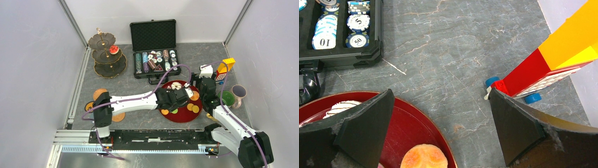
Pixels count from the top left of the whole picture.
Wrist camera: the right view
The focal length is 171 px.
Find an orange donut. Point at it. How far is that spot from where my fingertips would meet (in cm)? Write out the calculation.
Where the fingertips would meet: pixel (441, 93), depth ≈ 15.0 cm
Orange donut: pixel (425, 157), depth ≈ 22.9 cm
Forward = object depth - fingertip depth = 22.9 - 15.0 = 7.9 cm
Right of the fingertips ≈ -2.3 cm
Down from the fingertips ≈ 9.6 cm
Total distance = √(forward² + right² + down²) = √(7.9² + (-2.3)² + 9.6²) = 12.6 cm
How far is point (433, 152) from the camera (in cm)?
23.5
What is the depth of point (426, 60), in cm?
33.9
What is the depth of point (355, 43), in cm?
29.3
